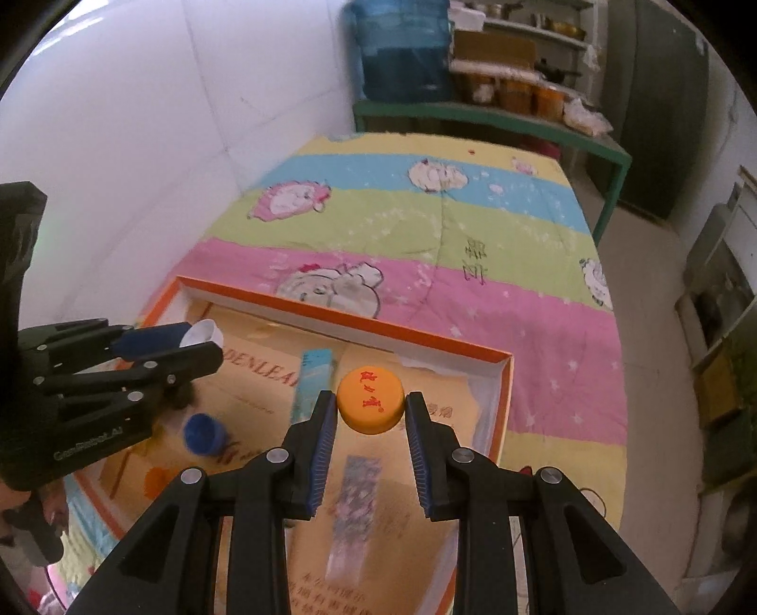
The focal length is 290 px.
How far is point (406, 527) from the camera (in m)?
0.137
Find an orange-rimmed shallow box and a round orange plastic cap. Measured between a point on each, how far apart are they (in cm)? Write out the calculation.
Orange-rimmed shallow box: pixel (345, 566), depth ≈ 11.2 cm
Round orange plastic cap: pixel (369, 396), depth ≈ 11.8 cm
Offset across the image ≈ 9.8 cm
Depth offset = 11.8 − 11.2 = 0.6 cm
Total distance = √(offset across the image² + depth offset²) = √(9.8² + 0.6²) = 9.8 cm
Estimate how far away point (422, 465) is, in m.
0.078
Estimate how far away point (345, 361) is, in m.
0.204
